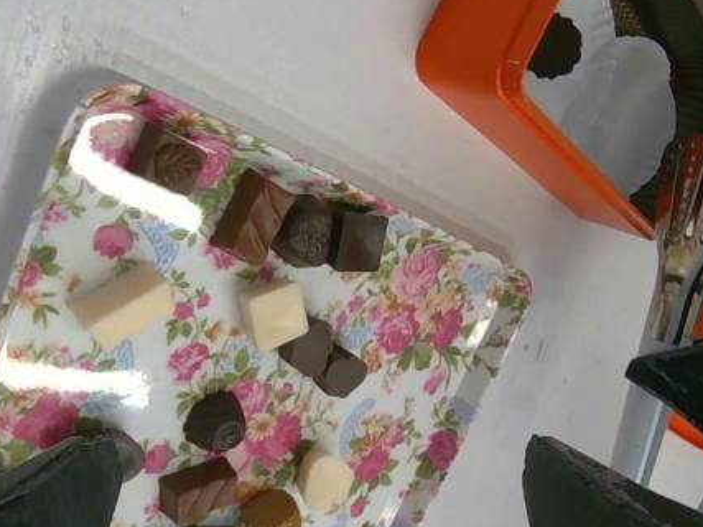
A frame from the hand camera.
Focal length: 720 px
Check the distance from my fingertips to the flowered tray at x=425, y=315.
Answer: It's 10.3 inches.
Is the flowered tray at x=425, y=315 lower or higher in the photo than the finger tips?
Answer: In the photo, the flowered tray at x=425, y=315 appears higher than the finger tips.
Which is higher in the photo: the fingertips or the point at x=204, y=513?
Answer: The fingertips are higher in the photo.
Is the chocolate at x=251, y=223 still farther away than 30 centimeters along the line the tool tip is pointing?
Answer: No.
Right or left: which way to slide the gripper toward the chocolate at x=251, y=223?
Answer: Pretty sure it's left.
